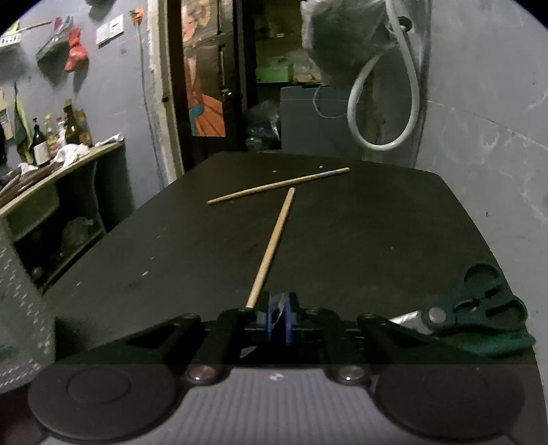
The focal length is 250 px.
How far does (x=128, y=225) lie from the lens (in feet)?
1.002

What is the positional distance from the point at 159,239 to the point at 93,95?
3.504ft

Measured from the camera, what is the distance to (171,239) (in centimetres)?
27.0

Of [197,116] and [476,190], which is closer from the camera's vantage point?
[476,190]

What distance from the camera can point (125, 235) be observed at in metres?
0.283

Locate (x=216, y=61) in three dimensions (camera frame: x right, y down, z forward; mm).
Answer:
(-385, -1126, 1292)

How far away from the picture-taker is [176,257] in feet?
0.792

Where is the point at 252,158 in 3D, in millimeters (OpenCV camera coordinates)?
(-52, -165, 502)

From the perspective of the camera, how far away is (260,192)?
357 millimetres

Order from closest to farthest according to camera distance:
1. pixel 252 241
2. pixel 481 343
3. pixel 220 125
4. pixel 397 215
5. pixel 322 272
pixel 481 343, pixel 322 272, pixel 252 241, pixel 397 215, pixel 220 125

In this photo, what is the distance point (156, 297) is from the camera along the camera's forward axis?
19.6 centimetres

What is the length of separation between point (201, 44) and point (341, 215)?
167.9cm

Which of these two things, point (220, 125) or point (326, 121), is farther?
point (220, 125)

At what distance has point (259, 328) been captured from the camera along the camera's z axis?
0.331ft

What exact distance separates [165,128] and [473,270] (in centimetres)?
98.5

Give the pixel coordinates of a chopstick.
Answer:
[272, 246]

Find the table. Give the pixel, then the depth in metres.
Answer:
(377, 240), 0.253 metres

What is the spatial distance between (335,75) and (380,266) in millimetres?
529

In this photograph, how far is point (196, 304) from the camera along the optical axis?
7.49 inches
